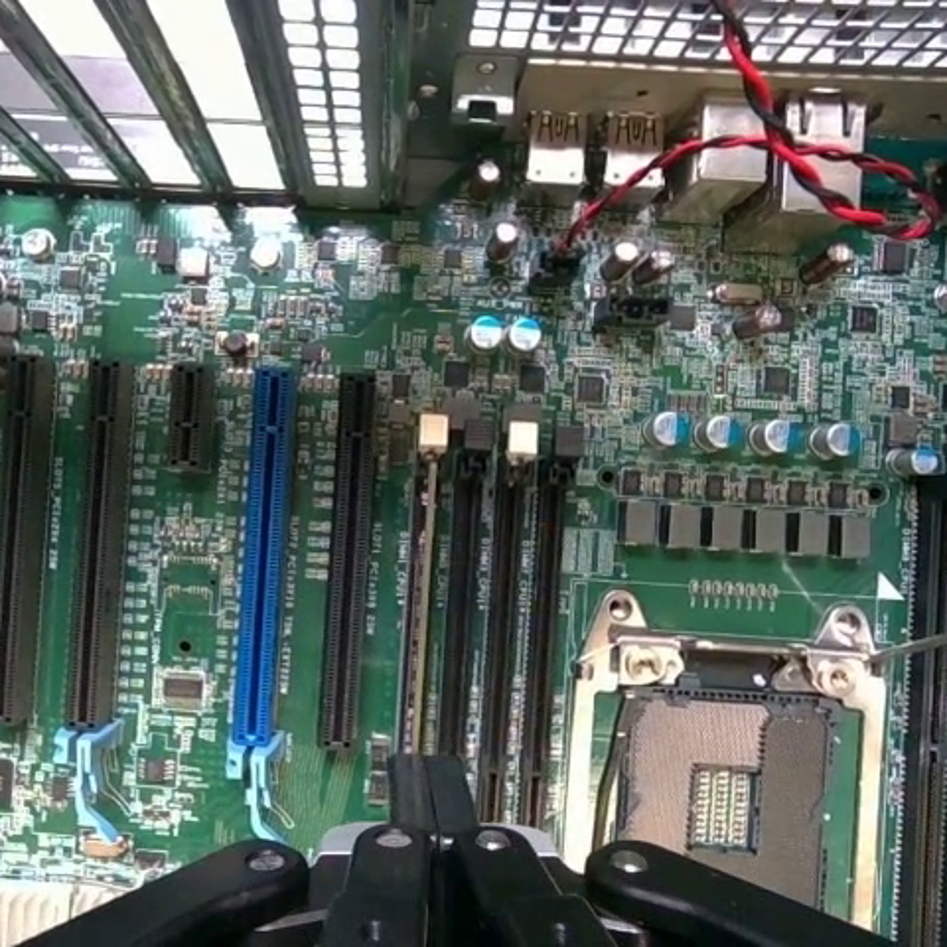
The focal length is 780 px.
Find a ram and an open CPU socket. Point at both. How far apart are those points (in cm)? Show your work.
Ram: at (425, 590), depth ≈ 19.2 cm
Open CPU socket: at (723, 770), depth ≈ 19.0 cm
Difference in the image plane ≈ 8.6 cm
Depth difference = 19.2 − 19.0 = 0.2 cm
Distance = √(difference in the image plane² + depth difference²) = √(8.6² + 0.2²) = 8.6 cm
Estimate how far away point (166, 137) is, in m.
0.169
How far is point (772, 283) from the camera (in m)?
0.193
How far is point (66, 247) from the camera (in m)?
0.198
